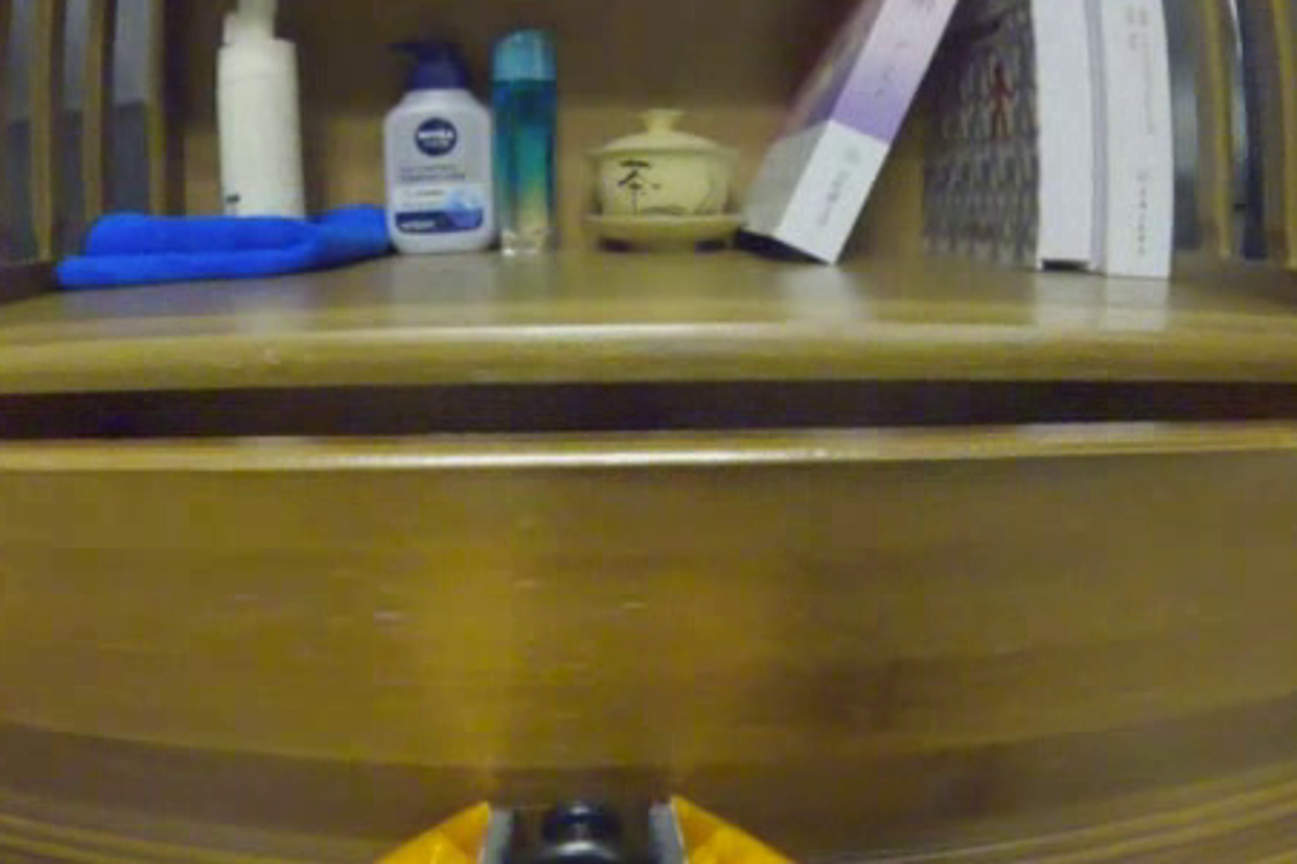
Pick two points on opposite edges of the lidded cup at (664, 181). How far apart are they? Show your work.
Actual size ≈ 7.5 cm
Endpoints: (591, 177), (737, 185)
Size in pixels = √((737 − 591)² + (185 − 177)²) = 146 px
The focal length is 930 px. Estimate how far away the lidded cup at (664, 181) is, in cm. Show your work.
Distance = focal length × actual size ÷ size in pixels = 930 × 7.5 ÷ 146 = 47.8 cm
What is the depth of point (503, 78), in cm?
45.9
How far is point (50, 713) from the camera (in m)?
0.156
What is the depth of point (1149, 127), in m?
0.334
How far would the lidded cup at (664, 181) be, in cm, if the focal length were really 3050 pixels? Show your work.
Distance = focal length × actual size ÷ size in pixels = 3050 × 7.5 ÷ 146 = 156.7 cm
